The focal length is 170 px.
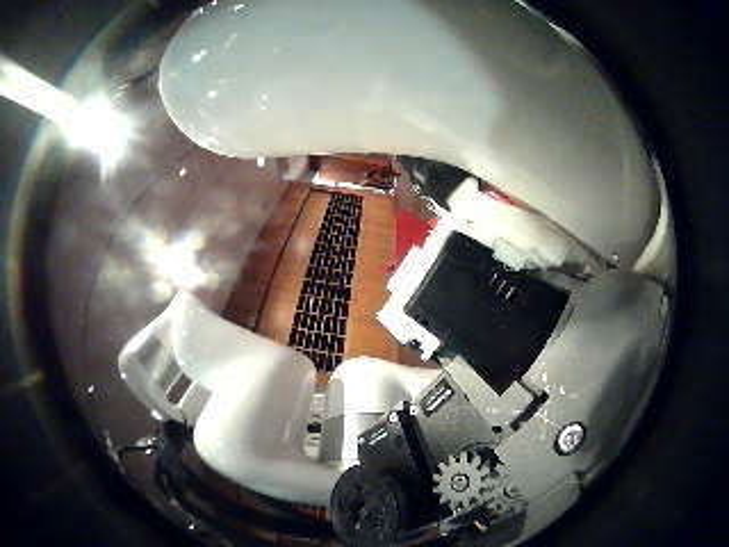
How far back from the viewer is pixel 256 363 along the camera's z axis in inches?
5.28

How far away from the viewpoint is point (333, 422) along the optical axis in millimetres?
127

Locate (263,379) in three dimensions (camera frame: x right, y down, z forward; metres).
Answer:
(-0.089, 0.097, 0.123)

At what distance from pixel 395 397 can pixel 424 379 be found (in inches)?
1.87

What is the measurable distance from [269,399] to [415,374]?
158 millimetres

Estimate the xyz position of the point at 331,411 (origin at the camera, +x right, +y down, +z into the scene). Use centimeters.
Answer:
(-3.3, 14.3, 14.3)

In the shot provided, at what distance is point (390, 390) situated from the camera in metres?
0.157

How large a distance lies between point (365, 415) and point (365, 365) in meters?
0.064

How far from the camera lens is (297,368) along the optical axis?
0.528 feet

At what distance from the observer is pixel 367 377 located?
17.1cm

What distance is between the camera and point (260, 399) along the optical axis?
0.104 metres

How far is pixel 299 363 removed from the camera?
6.66 inches

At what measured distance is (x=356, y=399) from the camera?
145 mm

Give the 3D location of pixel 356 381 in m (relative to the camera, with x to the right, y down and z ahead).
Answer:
(-0.008, 0.121, 0.167)

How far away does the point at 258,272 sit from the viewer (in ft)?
10.264

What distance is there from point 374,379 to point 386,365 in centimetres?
2.7
